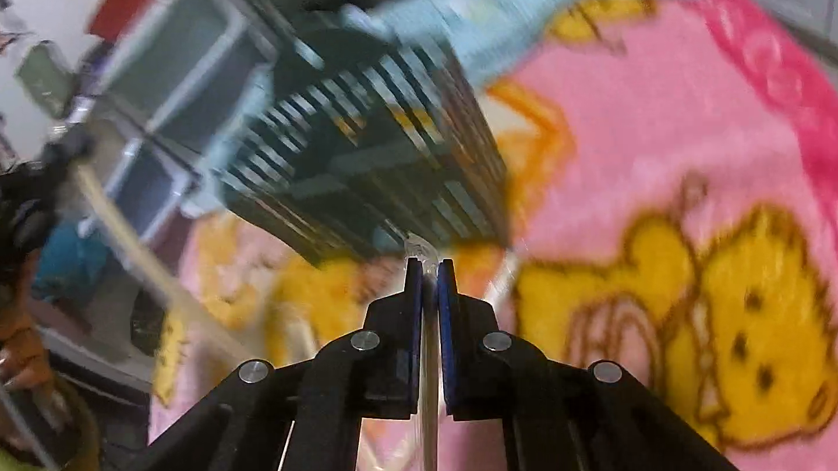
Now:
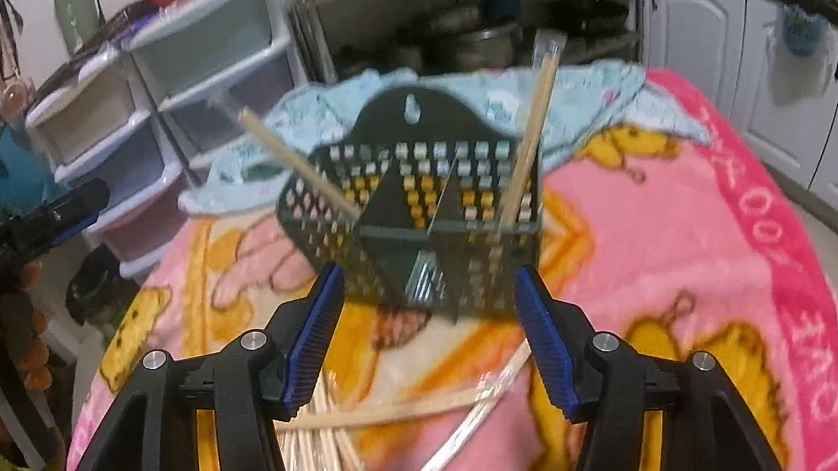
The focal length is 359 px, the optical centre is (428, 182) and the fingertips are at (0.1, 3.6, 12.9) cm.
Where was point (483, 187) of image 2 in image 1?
[417, 111]
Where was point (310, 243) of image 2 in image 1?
[262, 214]
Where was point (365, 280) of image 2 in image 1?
[328, 238]
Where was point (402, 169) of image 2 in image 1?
[332, 117]
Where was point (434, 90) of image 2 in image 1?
[325, 27]
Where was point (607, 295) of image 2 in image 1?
[596, 195]
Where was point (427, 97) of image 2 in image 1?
[318, 37]
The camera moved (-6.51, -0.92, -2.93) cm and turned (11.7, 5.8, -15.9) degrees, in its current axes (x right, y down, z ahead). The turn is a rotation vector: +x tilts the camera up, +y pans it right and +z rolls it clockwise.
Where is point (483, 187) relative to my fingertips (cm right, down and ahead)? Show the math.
In image 1: (417, 111)
Lens distortion: small
Corrected for the turn = (417, 111) rotated by (-11.7, -5.8, 15.9) degrees = (391, 179)
Shift in x = 391 - 483 = -92 px
Pixels from centre = 391 - 428 = -37 px
Depth = (focal length * move right - pixels from centre * move ahead) / shift = (359 * (-6.51) - (-37) * (-2.93)) / (-92) = (-2337.09 - 108.41) / (-92) = -2445.5 / (-92) = 26.6 cm
Right of the camera = (x - centre x) * depth / focal length = (483 - 428) * 26.6 / 359 = 4.1 cm
Down from the camera = (y - centre y) * depth / focal length = (187 - 182) * 26.6 / 359 = 0.4 cm
From the fingertips = (right, down, depth) - fingertips = (4.1, 0.4, 26.6) - (0.1, 3.6, 12.9) = (4.0, -3.2, 13.7) cm
Is that point where the fingertips would close? no
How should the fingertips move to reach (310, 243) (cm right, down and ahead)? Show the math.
In image 1: (262, 214)
Lens distortion: too large to triangulate
Depth by eye ~ 24.8 cm
Right of the camera ~ -8.6 cm
Down from the camera ~ 4.5 cm
From the fingertips = (right, down, depth) - fingertips = (-8.6, 4.5, 24.8) - (0.1, 3.6, 12.9) = (-8.7, 0.9, 11.9) cm
Is that point where the fingertips would close? no
